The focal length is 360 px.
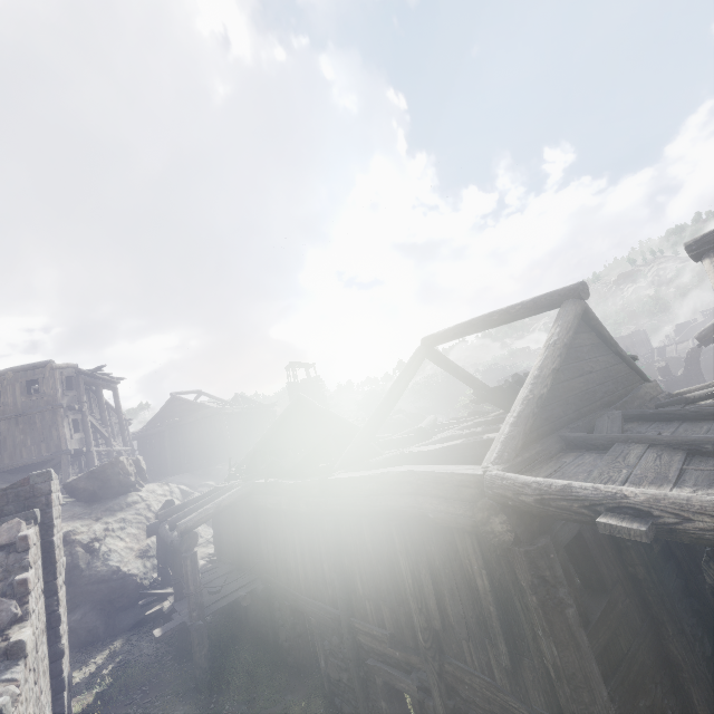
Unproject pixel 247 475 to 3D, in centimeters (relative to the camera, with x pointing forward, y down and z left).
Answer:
(1333, 444, 410)

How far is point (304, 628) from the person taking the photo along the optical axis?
9.91m

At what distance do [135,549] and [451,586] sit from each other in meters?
16.8

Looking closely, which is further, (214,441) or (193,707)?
(214,441)

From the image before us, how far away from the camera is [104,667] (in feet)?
38.8

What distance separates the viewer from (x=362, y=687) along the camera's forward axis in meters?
7.32

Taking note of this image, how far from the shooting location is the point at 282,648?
417 inches

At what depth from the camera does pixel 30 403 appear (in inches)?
851

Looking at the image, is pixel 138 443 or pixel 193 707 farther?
pixel 138 443

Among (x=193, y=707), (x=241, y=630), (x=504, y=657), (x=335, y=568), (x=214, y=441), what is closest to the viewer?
(x=504, y=657)

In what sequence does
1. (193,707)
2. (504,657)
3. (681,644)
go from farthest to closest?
1. (193,707)
2. (681,644)
3. (504,657)

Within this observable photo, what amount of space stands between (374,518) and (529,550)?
10.5 ft

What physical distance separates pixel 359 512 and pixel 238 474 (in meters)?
9.32

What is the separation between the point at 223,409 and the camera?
38125mm

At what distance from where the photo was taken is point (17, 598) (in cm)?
725

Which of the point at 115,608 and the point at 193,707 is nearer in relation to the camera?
the point at 193,707

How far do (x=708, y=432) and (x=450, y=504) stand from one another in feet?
13.8

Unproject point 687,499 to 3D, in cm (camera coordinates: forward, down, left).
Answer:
(333, 133, -309)

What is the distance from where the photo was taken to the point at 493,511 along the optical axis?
470 centimetres

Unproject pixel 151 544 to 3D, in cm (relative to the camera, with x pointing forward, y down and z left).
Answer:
(1692, 891, 976)

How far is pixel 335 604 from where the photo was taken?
26.9 feet

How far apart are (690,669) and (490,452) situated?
169 inches

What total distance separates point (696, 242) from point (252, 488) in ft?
41.7
